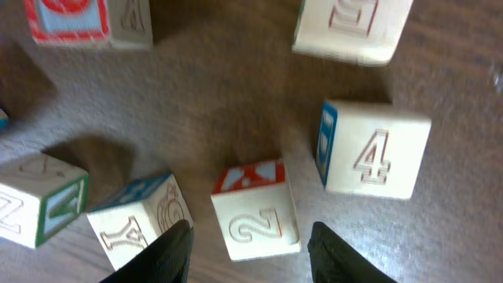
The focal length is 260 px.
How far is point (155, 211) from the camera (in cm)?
10.8
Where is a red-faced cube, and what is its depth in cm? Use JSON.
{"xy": [252, 199], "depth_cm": 9.9}
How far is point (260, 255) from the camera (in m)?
0.103
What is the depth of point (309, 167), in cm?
12.5
